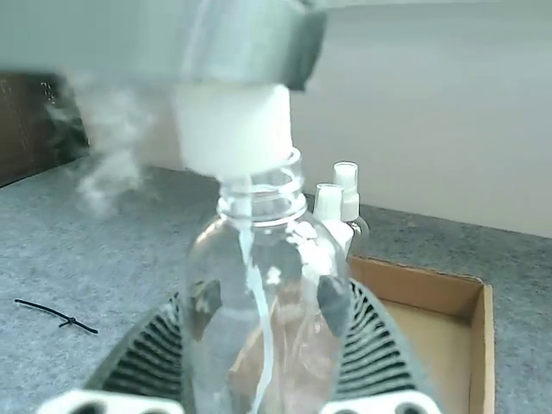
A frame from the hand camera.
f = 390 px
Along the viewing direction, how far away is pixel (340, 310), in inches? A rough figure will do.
approximately 4 inches
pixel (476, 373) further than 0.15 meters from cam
yes
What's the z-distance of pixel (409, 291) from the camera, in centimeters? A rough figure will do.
approximately 34 centimeters
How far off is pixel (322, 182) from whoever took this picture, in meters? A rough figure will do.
approximately 0.54 meters
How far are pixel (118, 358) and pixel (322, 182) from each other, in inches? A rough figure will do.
approximately 19 inches
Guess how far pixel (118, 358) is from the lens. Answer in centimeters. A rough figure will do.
approximately 8 centimeters
